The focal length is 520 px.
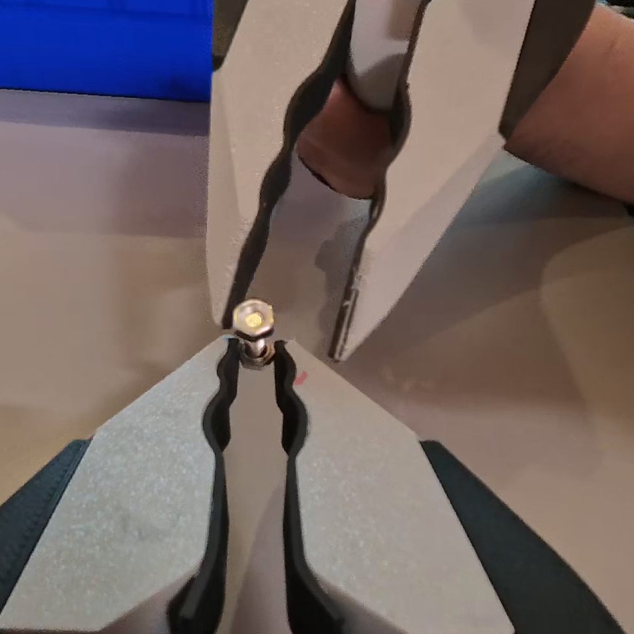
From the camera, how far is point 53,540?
6.8 cm

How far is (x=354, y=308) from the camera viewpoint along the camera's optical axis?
0.125 m

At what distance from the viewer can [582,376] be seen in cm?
24.6

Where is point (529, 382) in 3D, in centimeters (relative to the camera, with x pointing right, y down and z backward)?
(9.2, 3.2, -23.9)

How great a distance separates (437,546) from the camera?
2.89 inches

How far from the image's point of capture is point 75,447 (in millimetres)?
87

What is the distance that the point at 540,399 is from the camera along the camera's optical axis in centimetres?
23.3

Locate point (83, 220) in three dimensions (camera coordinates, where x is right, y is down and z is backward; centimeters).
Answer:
(-12.4, -4.9, -27.0)

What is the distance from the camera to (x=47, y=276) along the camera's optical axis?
0.240 metres

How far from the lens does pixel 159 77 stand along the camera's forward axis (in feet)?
1.127

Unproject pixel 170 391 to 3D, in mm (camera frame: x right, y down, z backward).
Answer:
(-31, 16, -104)

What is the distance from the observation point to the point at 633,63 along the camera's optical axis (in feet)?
0.947
